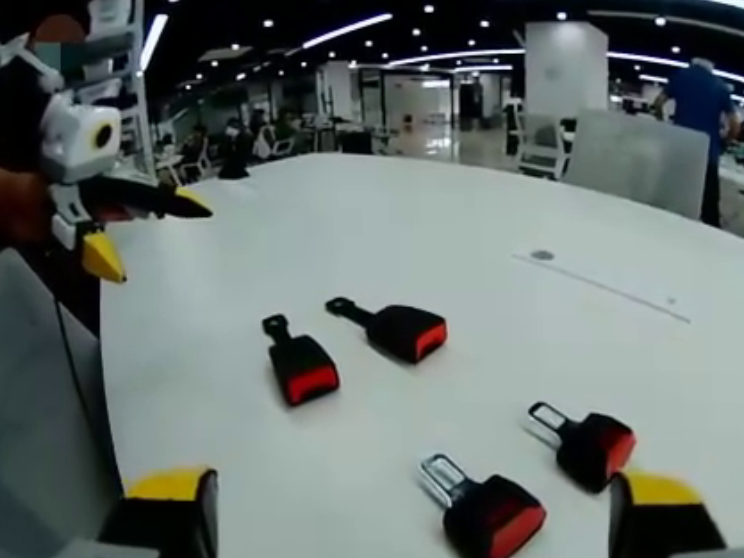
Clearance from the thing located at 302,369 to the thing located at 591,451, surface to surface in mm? About 154 mm.
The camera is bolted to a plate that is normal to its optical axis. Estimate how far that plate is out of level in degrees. About 64°.
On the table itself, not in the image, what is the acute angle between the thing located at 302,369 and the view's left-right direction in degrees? About 59°.
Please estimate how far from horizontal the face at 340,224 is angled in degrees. About 0°.
